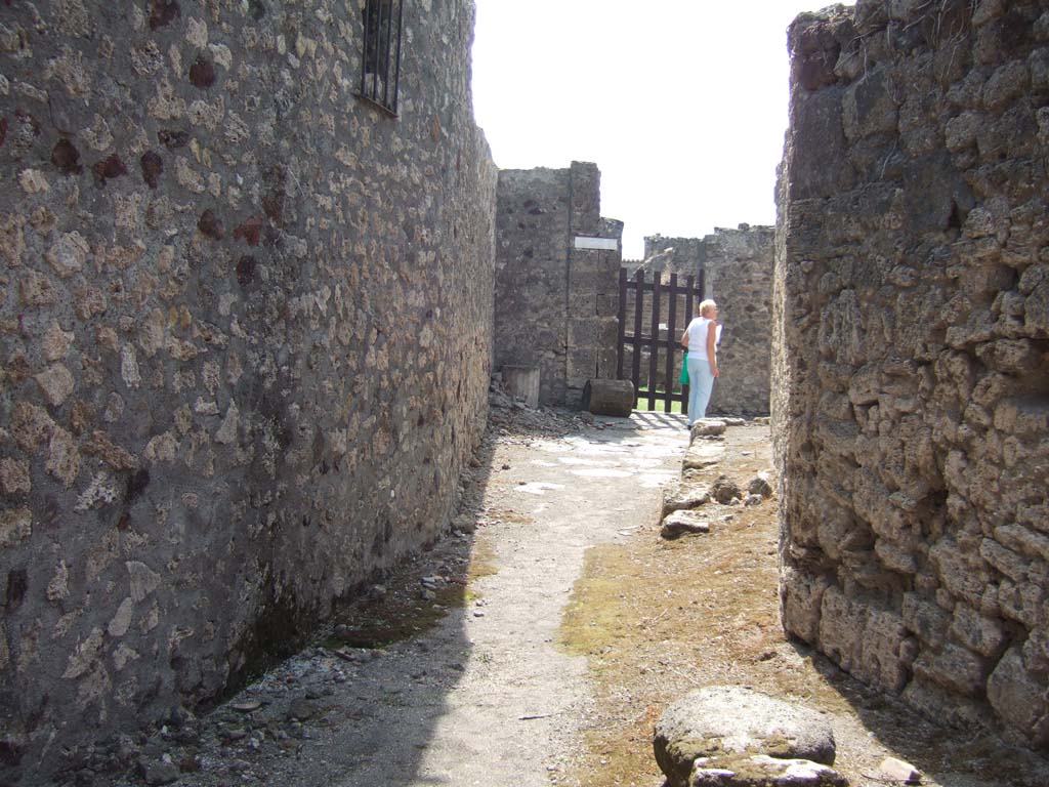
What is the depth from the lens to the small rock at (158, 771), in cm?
280.9
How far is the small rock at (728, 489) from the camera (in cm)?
648.0
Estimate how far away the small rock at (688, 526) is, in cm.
595.3
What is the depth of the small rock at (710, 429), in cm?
930.5
